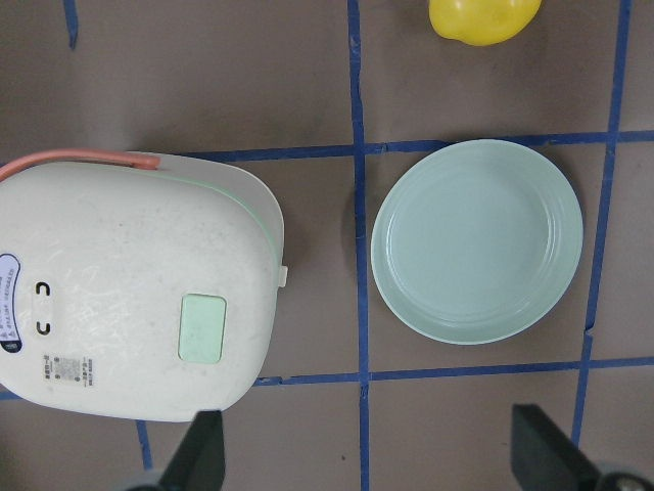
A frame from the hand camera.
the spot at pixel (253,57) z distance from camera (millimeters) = 421
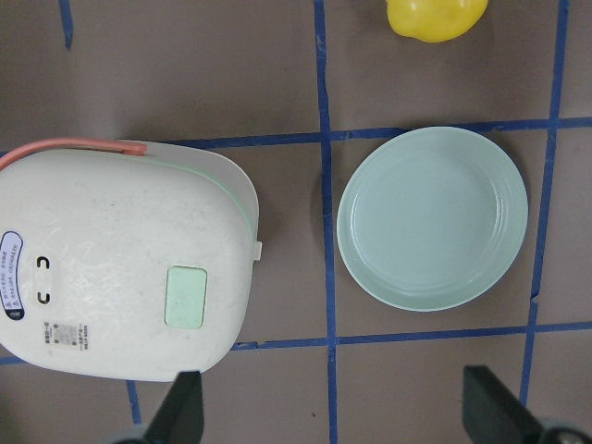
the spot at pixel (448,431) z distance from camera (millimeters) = 549
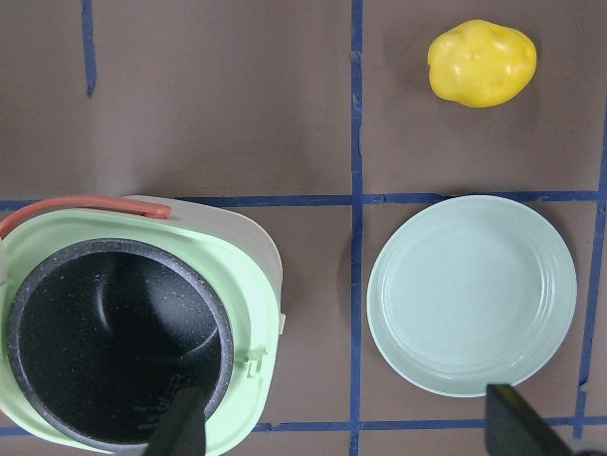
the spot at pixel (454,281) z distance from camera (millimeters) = 453
